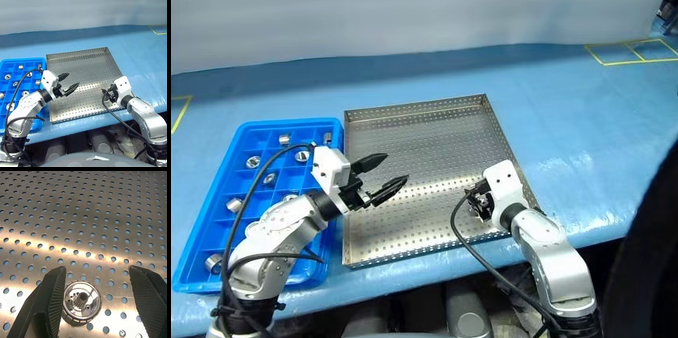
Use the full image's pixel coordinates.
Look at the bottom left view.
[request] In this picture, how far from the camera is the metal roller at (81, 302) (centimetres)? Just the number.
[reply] 12.6
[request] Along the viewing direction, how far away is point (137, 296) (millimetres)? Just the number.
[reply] 88
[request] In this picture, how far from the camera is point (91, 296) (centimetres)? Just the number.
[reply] 13.3
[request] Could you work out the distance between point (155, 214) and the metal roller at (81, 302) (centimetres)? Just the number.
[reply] 19.2
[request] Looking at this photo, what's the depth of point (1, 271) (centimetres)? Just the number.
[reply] 16.3
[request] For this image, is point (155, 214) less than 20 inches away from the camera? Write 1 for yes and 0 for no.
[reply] 1
